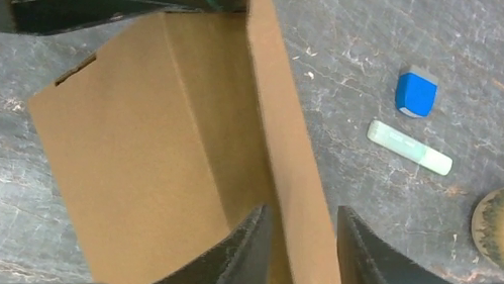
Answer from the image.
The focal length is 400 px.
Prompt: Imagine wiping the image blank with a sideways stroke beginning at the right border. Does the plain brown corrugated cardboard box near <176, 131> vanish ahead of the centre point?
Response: no

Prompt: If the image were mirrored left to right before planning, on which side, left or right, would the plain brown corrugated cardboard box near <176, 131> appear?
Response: right

